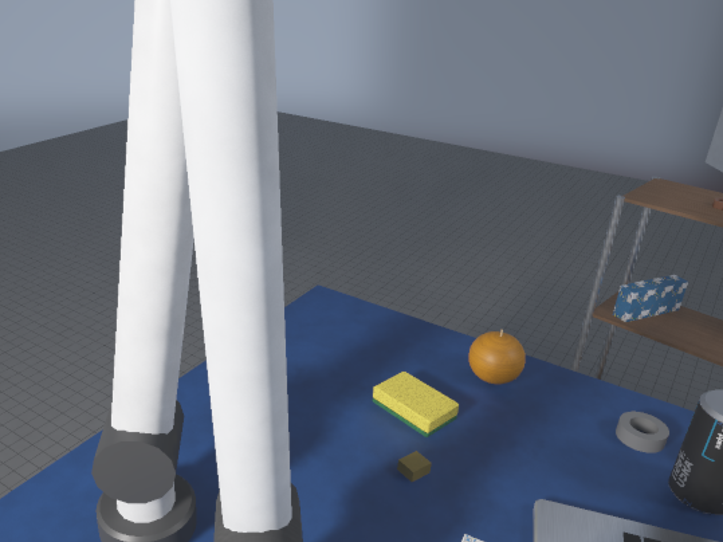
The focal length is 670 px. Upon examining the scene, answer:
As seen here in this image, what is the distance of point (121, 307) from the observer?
535mm

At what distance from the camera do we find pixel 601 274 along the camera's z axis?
1.73 meters

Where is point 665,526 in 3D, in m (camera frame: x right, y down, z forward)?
(0.315, 0.268, 0.747)

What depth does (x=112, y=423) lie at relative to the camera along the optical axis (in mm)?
590

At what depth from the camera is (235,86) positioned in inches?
13.81

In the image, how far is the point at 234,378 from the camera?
0.43 metres

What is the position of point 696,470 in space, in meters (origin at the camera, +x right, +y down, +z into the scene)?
(0.348, 0.210, 0.756)

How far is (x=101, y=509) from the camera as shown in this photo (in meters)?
0.64

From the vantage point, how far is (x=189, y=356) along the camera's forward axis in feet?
8.36

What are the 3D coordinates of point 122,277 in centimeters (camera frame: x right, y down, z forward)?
(-19.3, 0.5, 52.4)

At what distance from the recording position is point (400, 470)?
77.7 cm

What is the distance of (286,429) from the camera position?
0.48m
